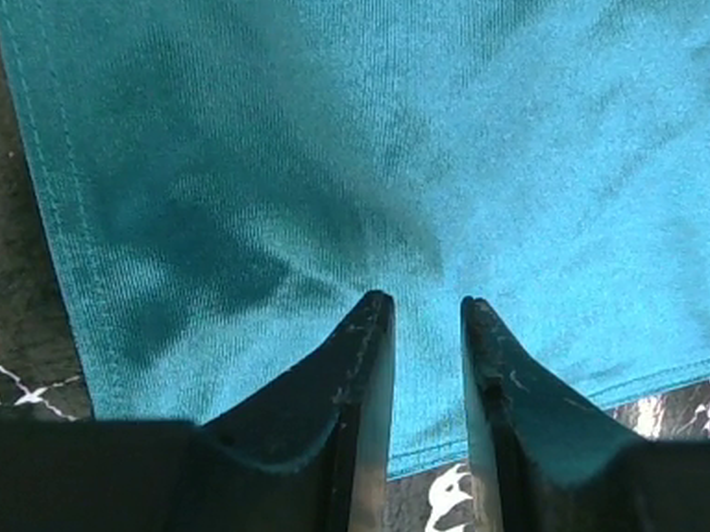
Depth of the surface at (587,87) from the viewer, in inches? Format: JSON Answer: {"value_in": 6.1}
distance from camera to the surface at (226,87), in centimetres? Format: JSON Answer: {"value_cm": 13.0}
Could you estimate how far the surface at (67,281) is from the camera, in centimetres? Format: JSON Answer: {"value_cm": 14.0}
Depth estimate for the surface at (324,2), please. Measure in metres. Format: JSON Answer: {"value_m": 0.128}
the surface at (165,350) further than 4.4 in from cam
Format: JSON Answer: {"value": true}
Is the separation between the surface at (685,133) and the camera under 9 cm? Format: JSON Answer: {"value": false}
